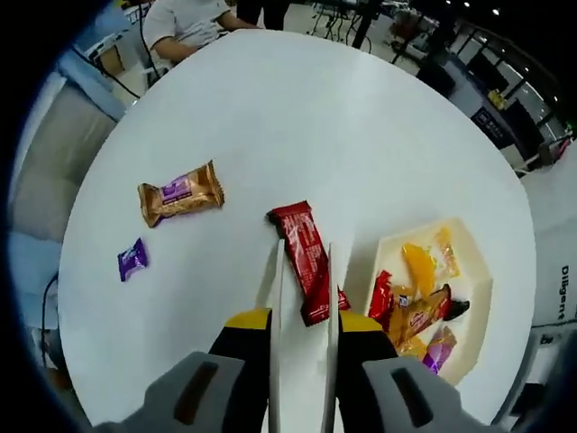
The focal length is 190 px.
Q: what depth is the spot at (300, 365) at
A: Approx. 4.9 in
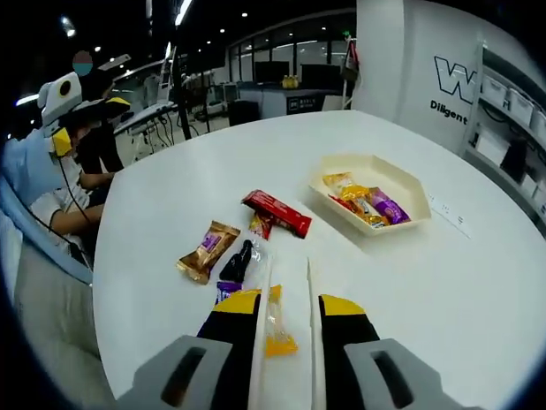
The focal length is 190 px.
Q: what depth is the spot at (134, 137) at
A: Approx. 103.3 in
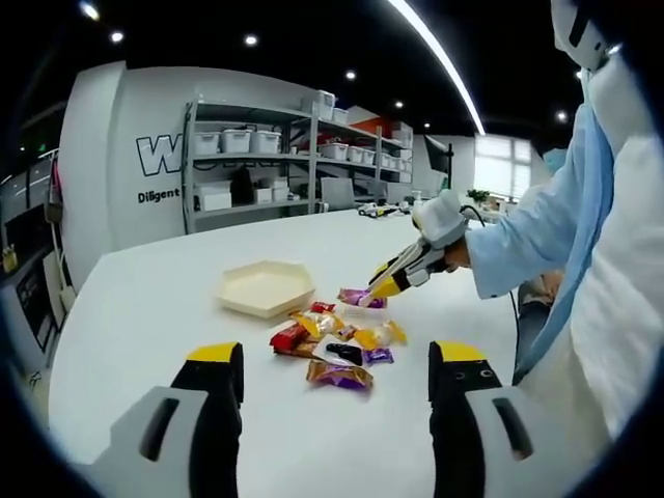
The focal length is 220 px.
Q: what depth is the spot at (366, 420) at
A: Approx. 7.4 in
